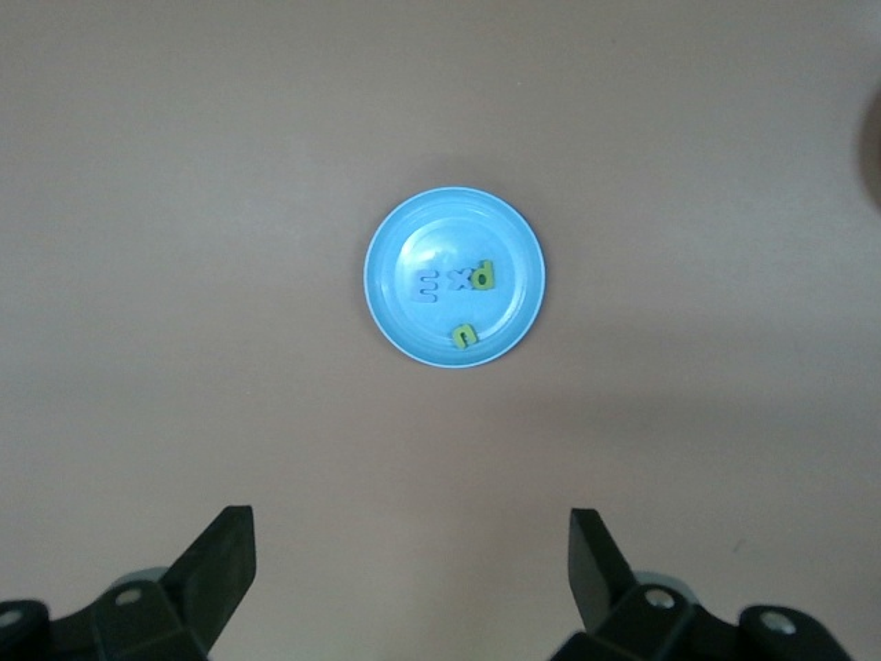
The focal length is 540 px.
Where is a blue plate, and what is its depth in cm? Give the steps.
Position in the image: (401, 248)
Edge pixels: (364, 278), (545, 278)
Apparent span = 545 - 364 = 181 px
Real span ~ 20.1 cm
Depth = focal length * real span / apparent span = 540 * 20.1 / 181 = 60.0 cm
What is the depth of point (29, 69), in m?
0.600
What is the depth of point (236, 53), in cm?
58.9
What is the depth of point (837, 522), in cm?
63.4
